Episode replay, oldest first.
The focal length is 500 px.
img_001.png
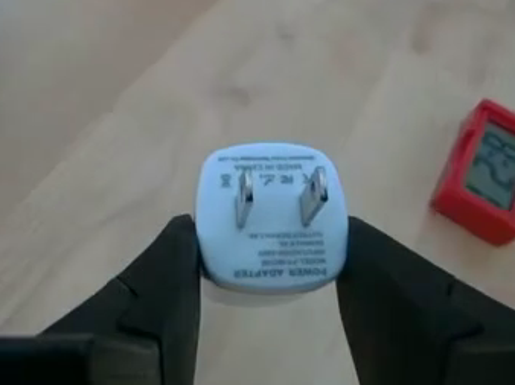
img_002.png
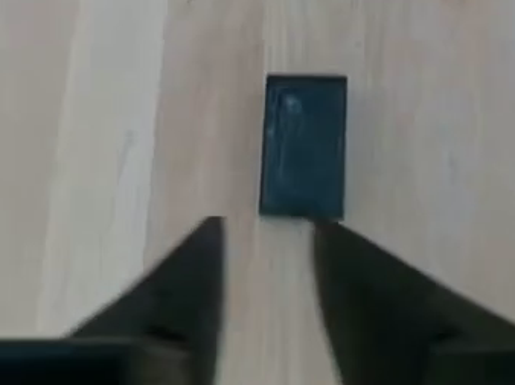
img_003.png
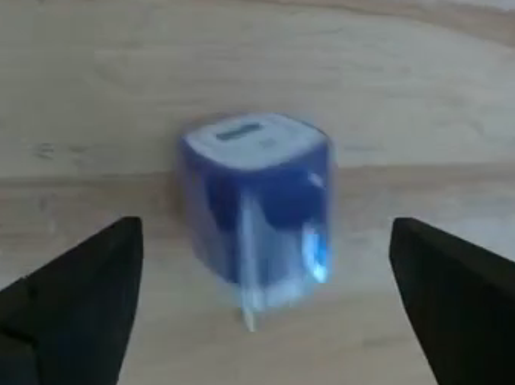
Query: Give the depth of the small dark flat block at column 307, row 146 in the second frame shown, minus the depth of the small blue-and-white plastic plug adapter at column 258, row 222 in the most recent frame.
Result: 9.8 centimetres.
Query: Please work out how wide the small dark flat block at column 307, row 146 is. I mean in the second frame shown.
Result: 3.3 centimetres.
